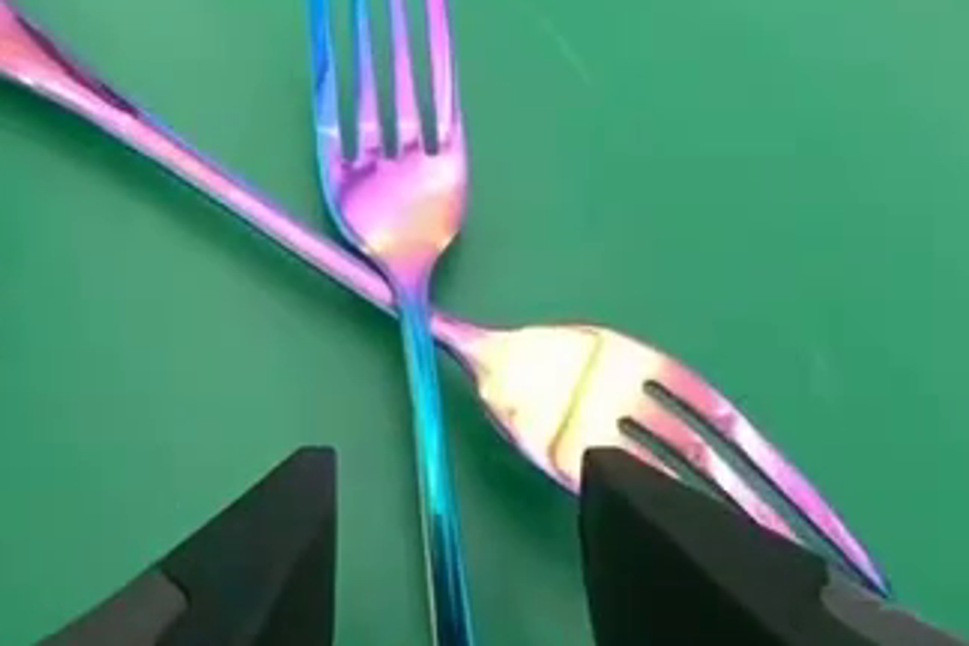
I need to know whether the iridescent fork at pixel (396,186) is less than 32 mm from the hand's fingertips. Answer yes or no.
no
